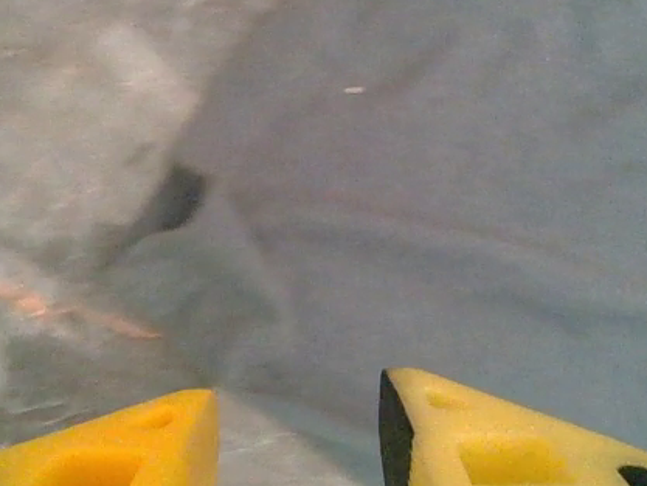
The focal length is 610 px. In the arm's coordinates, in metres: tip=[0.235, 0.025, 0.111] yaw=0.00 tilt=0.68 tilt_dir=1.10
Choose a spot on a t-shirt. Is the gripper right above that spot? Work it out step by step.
T-shirt: at (546, 160)
Where the gripper would land: (188, 335)
Gap right in the picture ≈ 0.138 m
Gap up in the picture ≈ 0.061 m
Picture right, in the arm's axes = (cos(yaw), sin(yaw)) = (cos(0.00), sin(0.00)) = (1.000, 0.000)
Picture up, in the arm's axes = (-sin(yaw), cos(yaw)) = (0.000, 1.000)
Move = gap right × picture right + gap up × picture up = 0.138 × (1.000, 0.000) + 0.061 × (0.000, 1.000) = (0.138, 0.061) m
Target = tip + move = (0.235, 0.025) + (0.138, 0.061) = (0.373, 0.086) m
Length of the move = √(0.138² + 0.061²) = 0.151 m
Lined up (within 0.02 m)? 0.151 ≥ 0.02, so no
